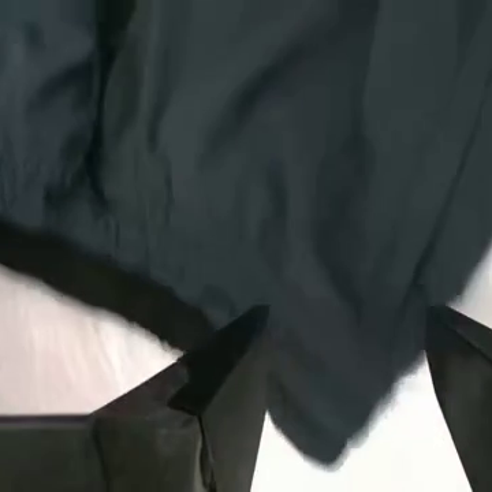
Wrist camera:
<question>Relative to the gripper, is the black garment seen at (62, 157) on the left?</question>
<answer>Yes</answer>
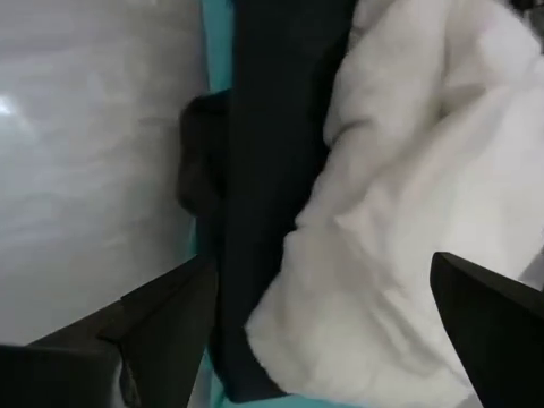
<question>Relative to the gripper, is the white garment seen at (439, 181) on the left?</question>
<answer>No</answer>
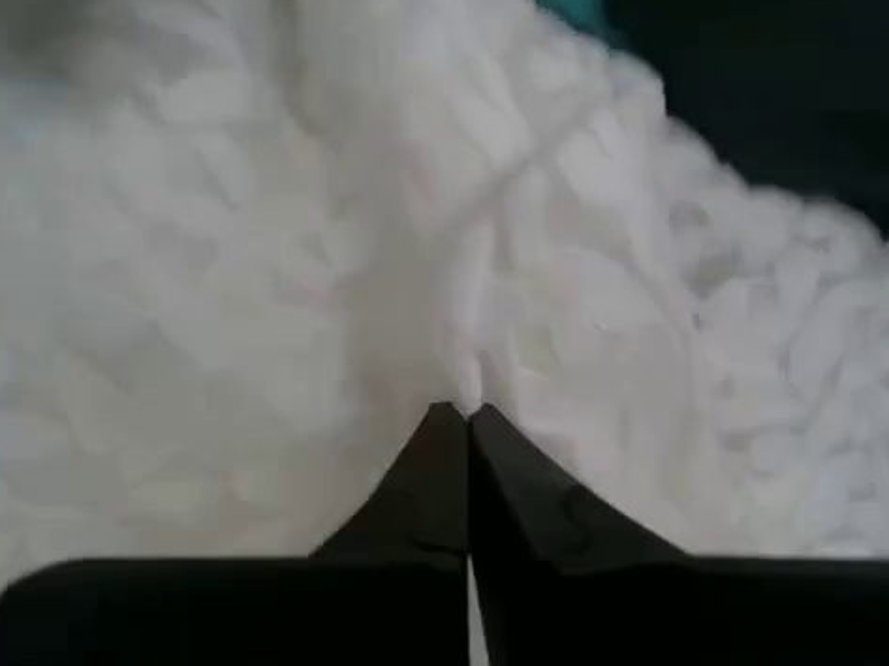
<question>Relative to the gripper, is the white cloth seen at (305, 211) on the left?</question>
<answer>Yes</answer>
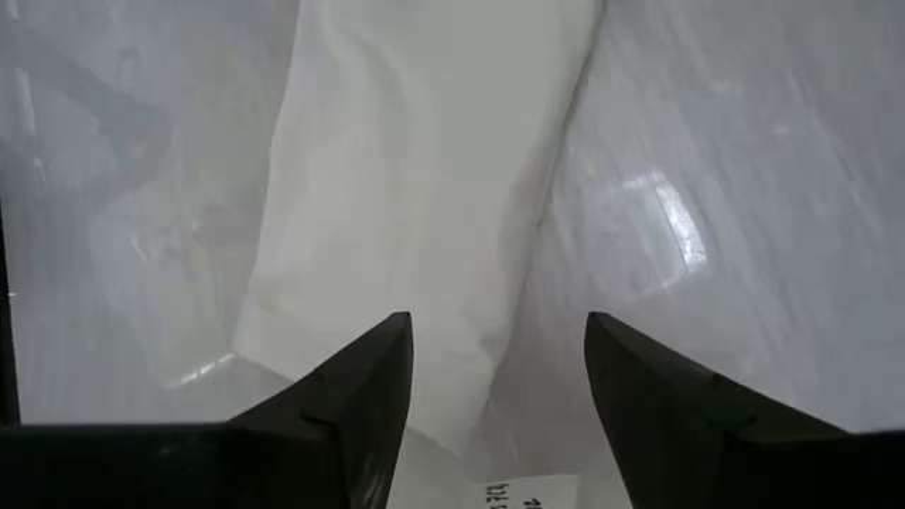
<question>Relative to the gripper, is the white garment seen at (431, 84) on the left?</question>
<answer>Yes</answer>
